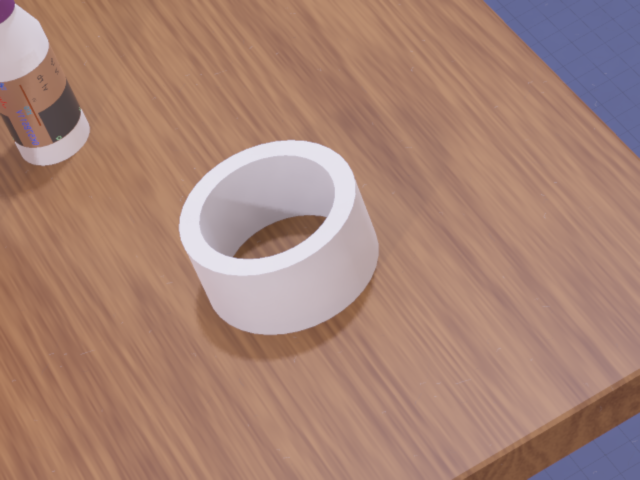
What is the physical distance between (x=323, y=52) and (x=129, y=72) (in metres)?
0.126

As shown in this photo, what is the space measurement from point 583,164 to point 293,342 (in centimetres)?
18.7

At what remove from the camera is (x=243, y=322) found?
4.013 ft

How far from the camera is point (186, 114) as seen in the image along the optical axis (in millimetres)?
1365

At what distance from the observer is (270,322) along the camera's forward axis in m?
1.214

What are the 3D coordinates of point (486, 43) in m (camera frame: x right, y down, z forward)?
(0.097, -0.115, 1.333)

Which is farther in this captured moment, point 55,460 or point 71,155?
point 71,155

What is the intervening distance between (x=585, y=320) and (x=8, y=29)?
0.379 m

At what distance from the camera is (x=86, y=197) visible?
1339mm

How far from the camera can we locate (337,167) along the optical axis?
1.225m

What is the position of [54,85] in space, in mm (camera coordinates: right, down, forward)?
(-155, -90, 1338)

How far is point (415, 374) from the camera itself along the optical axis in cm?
117.4

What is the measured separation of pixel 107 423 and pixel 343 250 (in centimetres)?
15.5

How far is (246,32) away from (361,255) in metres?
0.240

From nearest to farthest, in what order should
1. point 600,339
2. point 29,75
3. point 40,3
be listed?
point 600,339 → point 29,75 → point 40,3

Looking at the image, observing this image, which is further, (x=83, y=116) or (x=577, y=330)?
(x=83, y=116)

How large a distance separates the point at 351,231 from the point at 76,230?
197mm

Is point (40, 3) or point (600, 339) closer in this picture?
point (600, 339)

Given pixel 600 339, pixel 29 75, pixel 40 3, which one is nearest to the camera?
pixel 600 339

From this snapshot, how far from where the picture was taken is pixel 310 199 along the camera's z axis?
126.6cm

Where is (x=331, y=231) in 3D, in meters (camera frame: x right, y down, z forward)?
(0.006, -0.004, 1.193)

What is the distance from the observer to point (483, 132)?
128.3 centimetres

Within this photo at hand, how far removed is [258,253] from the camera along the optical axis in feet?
4.157
